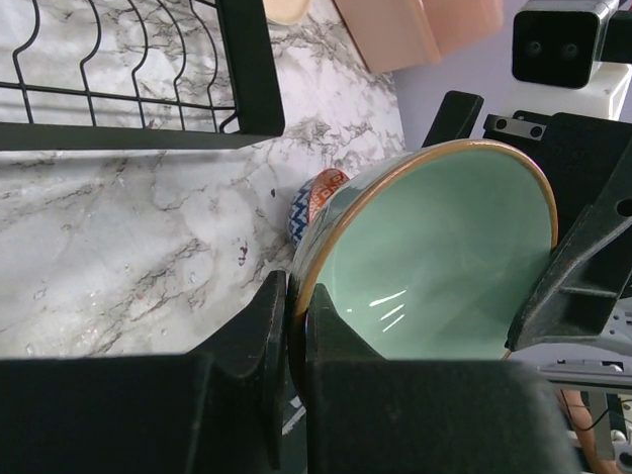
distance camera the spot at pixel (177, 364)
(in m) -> Around 0.034 m.
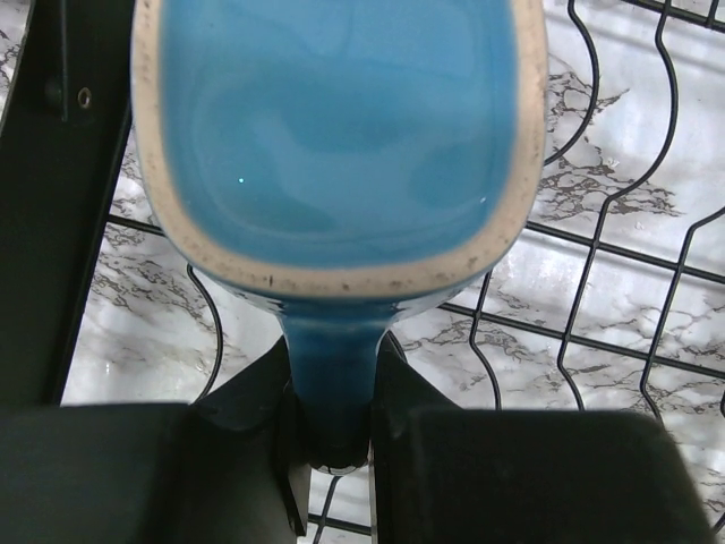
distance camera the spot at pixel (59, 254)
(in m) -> Around 0.135 m.
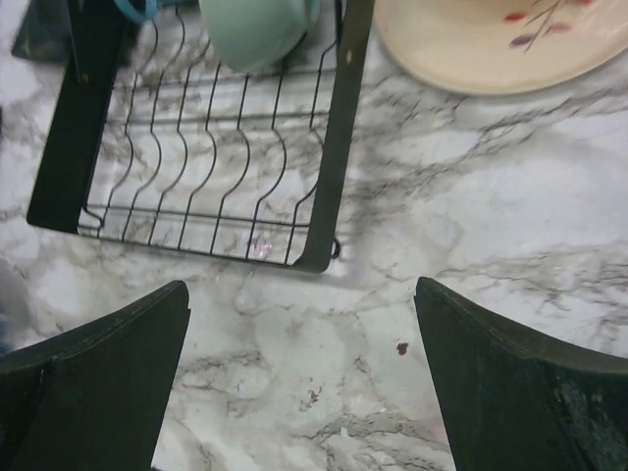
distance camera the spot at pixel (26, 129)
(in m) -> Around 0.505 m.
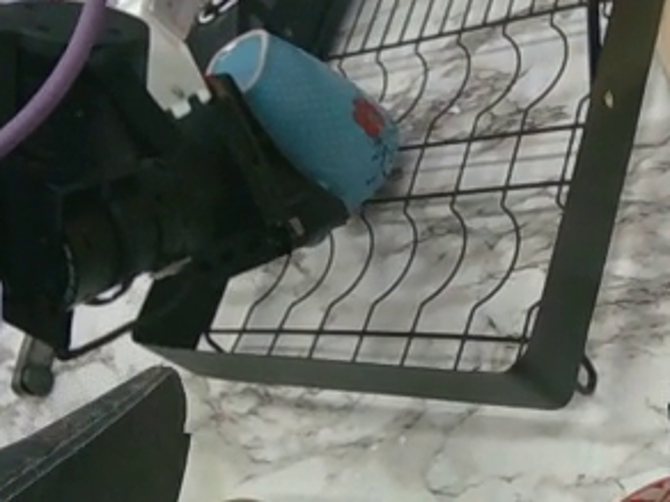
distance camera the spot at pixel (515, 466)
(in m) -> Around 0.439 m.
